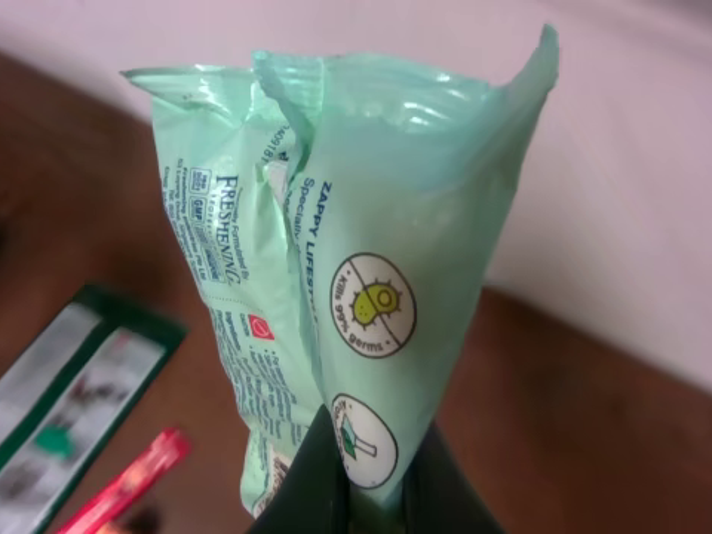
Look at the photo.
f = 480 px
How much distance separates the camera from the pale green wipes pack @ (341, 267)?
7.7 cm.

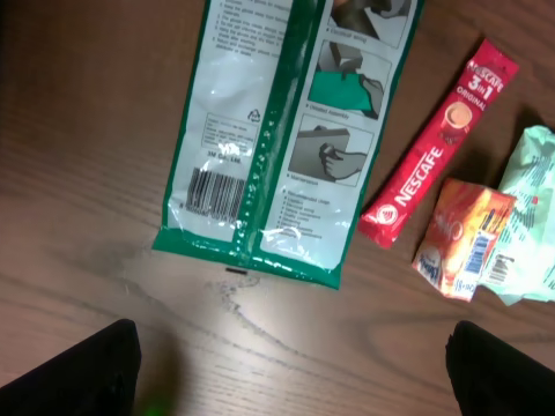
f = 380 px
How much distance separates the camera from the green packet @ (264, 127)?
24.8 cm.

